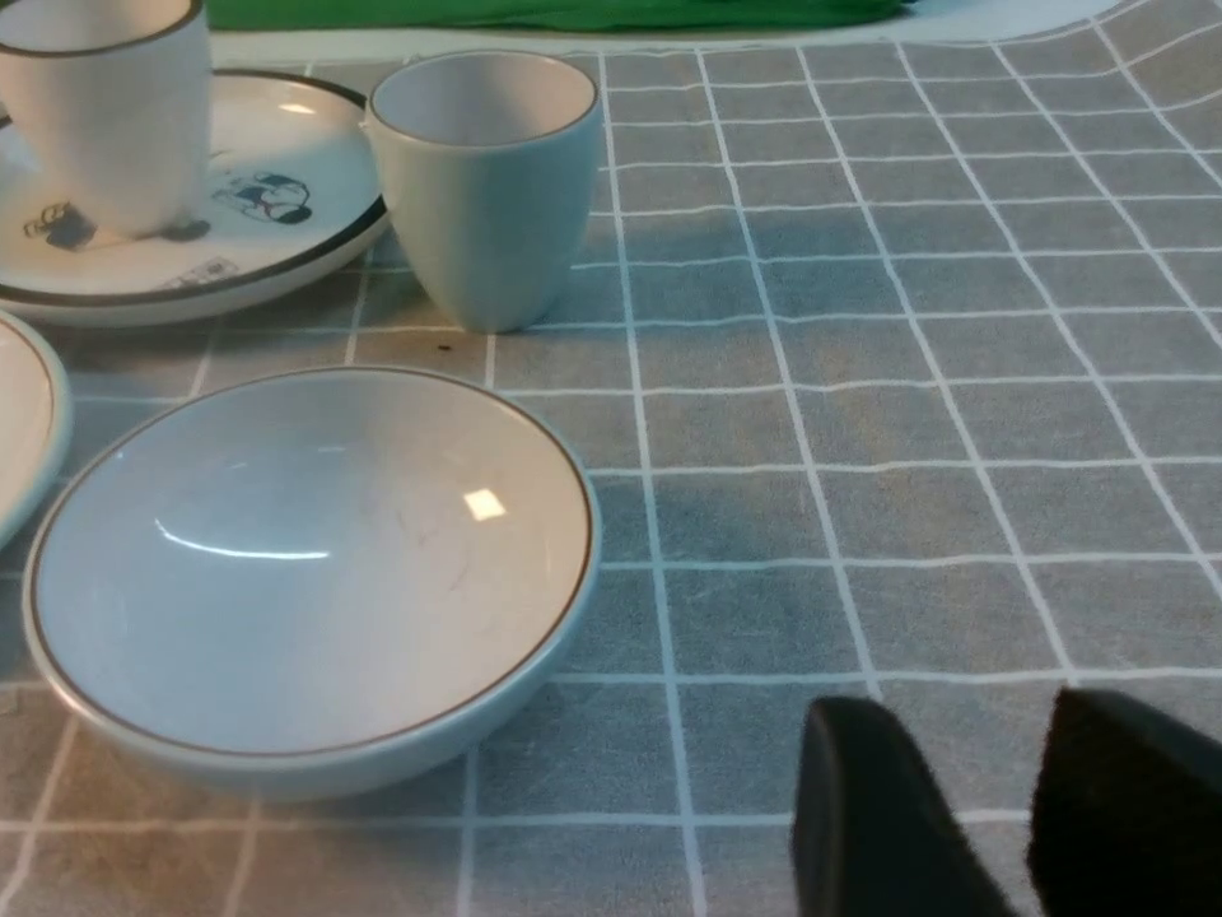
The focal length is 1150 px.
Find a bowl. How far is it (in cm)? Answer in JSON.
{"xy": [304, 561], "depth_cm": 30.6}
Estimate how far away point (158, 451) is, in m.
0.297
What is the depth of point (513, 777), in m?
0.258
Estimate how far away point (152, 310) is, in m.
0.382
